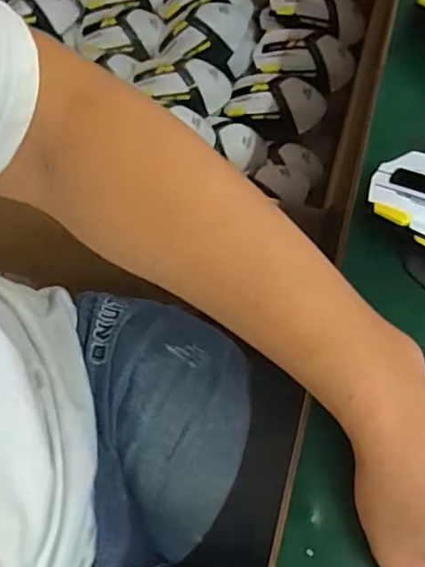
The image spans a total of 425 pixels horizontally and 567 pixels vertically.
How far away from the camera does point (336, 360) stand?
0.27 metres

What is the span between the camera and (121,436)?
40.5 centimetres

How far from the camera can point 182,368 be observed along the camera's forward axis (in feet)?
1.40

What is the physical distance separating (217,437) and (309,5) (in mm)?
544

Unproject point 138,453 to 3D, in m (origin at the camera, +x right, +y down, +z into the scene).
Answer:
(-0.053, 0.126, 0.400)

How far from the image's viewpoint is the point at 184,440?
0.40m

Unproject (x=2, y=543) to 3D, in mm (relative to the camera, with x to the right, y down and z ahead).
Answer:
(-115, 144, 302)

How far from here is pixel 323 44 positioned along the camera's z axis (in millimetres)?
664

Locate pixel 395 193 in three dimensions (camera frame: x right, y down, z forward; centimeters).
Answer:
(11.8, -5.6, 34.7)

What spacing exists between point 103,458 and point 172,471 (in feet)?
0.17

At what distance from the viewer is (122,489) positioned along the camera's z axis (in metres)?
0.39

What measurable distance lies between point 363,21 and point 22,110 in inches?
22.21

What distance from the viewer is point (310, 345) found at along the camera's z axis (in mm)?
274

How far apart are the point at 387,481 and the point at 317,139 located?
1.561ft

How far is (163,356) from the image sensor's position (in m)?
0.43

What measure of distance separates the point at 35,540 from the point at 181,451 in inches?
4.50

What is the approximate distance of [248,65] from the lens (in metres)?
0.72

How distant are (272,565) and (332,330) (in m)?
0.15
